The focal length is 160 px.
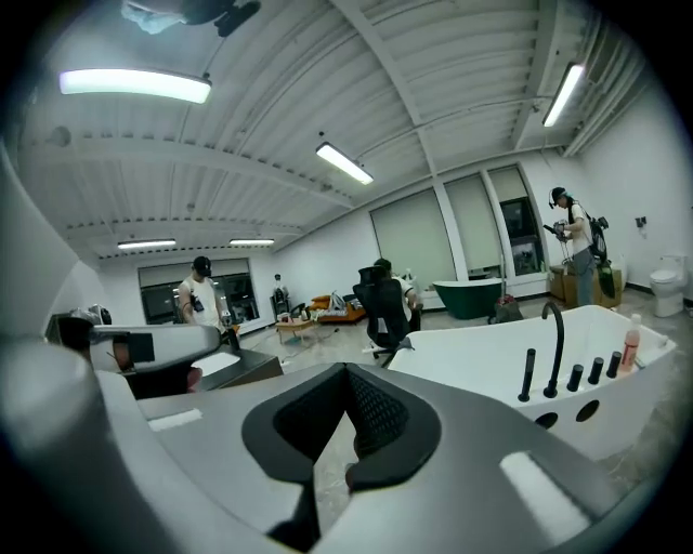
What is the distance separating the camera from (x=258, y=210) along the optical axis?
294.3 cm

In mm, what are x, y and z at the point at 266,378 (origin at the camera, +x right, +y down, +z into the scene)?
(-403, 499, 711)

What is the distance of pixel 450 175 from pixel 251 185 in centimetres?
361.1

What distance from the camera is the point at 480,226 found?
8.189ft

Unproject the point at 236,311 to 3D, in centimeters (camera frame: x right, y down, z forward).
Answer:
(-345.8, 97.8, 455.2)

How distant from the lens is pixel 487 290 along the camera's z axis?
6.588ft

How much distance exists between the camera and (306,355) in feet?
7.90

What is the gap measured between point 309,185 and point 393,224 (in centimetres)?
197.1

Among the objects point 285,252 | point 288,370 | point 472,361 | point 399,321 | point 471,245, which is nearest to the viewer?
point 472,361

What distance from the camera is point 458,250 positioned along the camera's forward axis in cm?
272.0

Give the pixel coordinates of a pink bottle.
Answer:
[628, 347]

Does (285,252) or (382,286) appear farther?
(285,252)

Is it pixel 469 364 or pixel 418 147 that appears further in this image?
pixel 418 147

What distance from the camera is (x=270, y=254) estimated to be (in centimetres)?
542.3

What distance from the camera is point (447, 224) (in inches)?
108.91

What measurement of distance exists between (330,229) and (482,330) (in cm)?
404.6

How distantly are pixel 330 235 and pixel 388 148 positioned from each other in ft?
8.61

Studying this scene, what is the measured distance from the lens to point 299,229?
4483 millimetres
